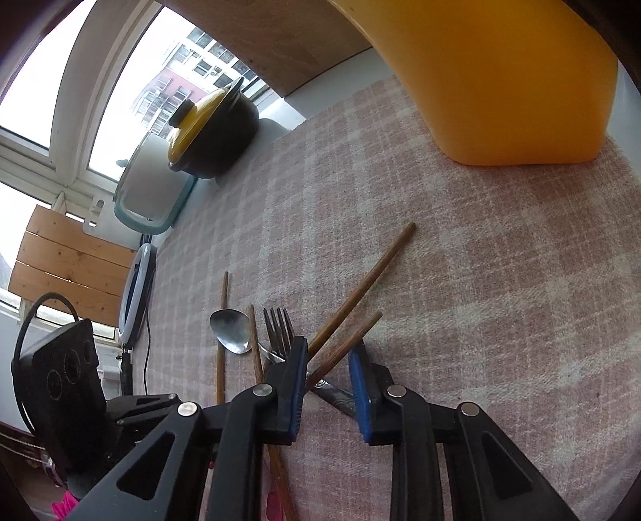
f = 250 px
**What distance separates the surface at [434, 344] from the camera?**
Around 10.6 centimeters

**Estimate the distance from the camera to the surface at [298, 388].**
Around 8.5 centimeters

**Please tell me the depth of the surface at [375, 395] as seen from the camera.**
Around 7.7 centimeters

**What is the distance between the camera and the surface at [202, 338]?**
Around 23.5 centimeters

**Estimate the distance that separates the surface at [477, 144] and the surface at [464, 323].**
Around 9.0 centimeters

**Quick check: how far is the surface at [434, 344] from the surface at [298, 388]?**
Around 6.7 centimeters

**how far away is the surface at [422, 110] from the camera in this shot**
Around 9.8 centimeters

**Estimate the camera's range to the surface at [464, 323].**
Around 10.0 centimeters

